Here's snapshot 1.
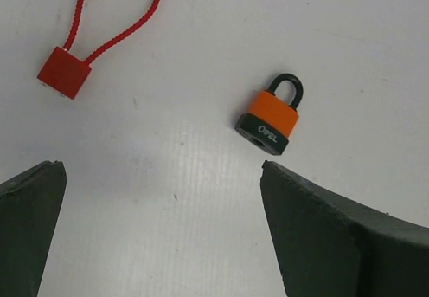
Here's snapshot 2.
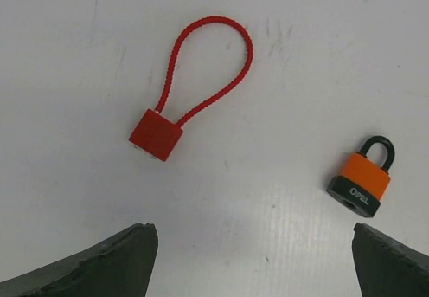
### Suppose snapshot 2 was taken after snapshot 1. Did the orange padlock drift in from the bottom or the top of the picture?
the top

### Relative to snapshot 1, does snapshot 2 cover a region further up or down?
up

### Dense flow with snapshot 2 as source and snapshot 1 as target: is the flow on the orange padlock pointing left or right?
left

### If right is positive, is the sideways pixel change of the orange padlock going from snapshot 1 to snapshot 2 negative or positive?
positive

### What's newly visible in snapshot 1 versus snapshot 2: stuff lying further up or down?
down

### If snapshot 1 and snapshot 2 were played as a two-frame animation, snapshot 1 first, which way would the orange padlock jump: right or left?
right

